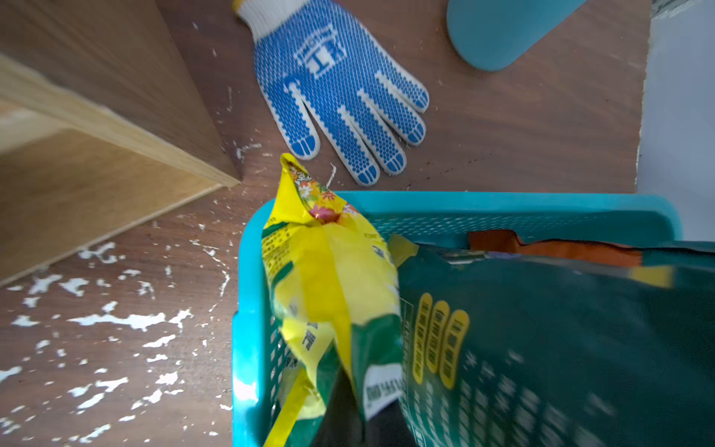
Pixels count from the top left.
- Is distance camera to the blue dotted glove at column 340, row 88 smaller than 60 centimetres? (Y/N)
- Y
- Estimate the camera's range to point column 560, row 157.
- About 31.6 centimetres
- Find out if point column 379, row 427 is farther than 10 centimetres from the camera
(Y/N)
- N
